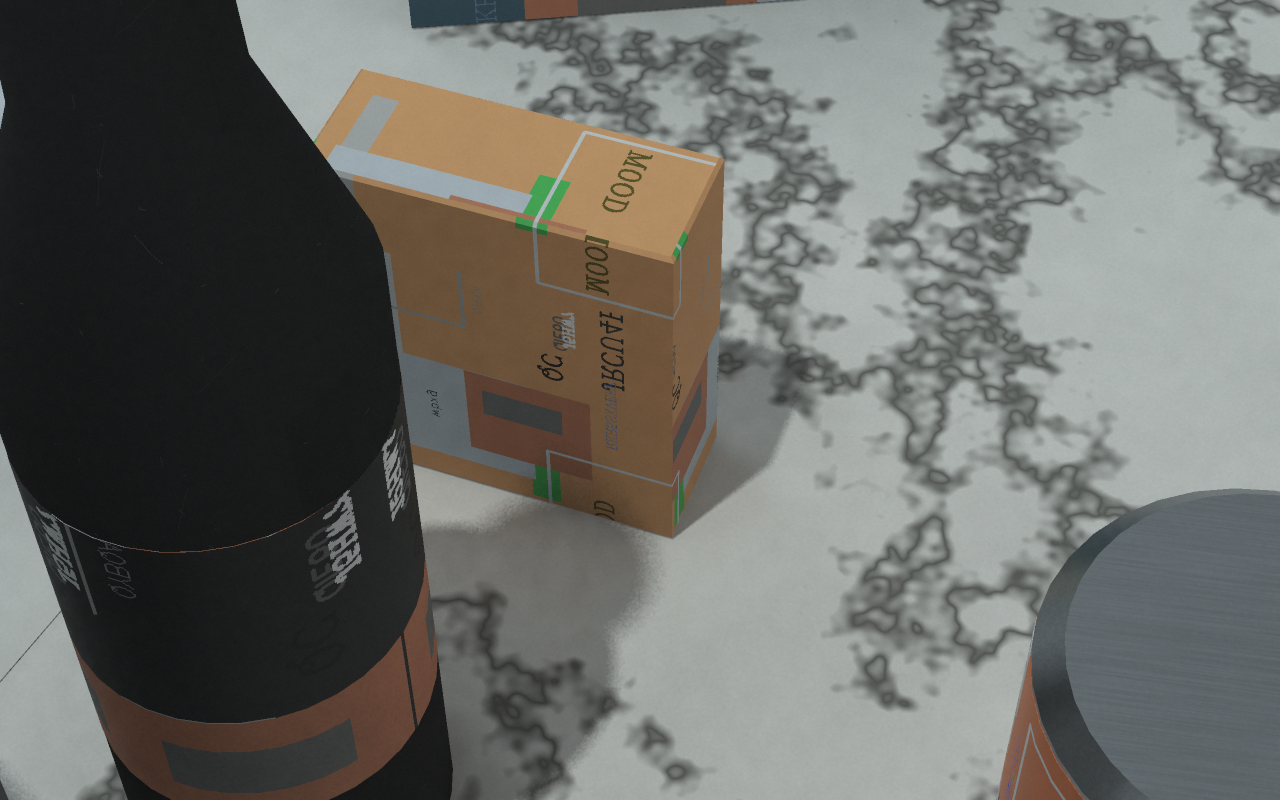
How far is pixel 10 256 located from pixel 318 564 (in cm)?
6.7

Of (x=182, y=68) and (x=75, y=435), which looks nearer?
(x=182, y=68)

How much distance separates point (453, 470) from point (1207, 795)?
22.1cm

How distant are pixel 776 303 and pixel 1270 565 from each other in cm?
20.9

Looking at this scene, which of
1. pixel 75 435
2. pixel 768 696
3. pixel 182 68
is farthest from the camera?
pixel 768 696

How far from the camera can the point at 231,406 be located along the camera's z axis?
0.312m

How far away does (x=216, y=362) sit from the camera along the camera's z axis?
1.010ft

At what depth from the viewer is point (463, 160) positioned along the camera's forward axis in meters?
0.426

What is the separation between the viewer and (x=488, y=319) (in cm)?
44.1

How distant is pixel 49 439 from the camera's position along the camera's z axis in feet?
1.039

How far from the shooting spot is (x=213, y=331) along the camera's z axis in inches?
12.03

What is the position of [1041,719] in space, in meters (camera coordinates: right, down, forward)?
(0.054, 0.043, 0.308)

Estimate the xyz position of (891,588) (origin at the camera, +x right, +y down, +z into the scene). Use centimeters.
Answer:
(5.1, 3.8, 46.6)

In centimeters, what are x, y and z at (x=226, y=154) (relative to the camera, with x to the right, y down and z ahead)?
(-5.3, -3.2, 29.7)

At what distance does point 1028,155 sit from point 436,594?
183mm

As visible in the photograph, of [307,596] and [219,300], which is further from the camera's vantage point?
[307,596]

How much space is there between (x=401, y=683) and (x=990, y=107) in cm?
24.2

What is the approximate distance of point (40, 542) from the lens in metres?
0.351

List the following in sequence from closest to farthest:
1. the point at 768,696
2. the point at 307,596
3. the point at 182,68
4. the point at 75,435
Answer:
the point at 182,68
the point at 75,435
the point at 307,596
the point at 768,696

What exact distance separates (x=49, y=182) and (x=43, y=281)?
0.049ft

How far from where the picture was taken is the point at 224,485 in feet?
1.051

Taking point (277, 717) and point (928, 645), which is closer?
point (277, 717)

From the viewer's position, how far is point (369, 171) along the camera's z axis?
42.5 centimetres
